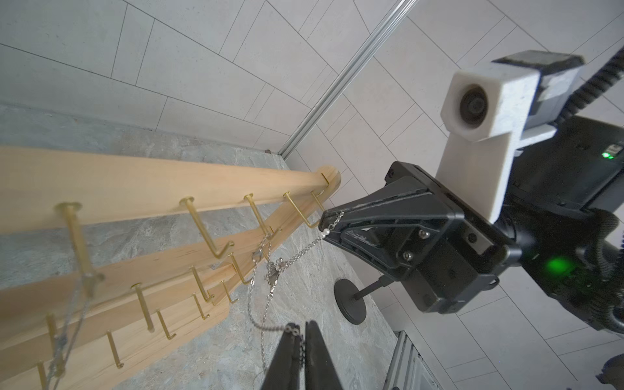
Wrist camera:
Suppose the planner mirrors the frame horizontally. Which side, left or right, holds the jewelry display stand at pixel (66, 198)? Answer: Right.
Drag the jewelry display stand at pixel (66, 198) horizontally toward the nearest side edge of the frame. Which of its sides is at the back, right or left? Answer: Right.
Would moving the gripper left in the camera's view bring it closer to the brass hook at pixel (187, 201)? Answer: Yes.
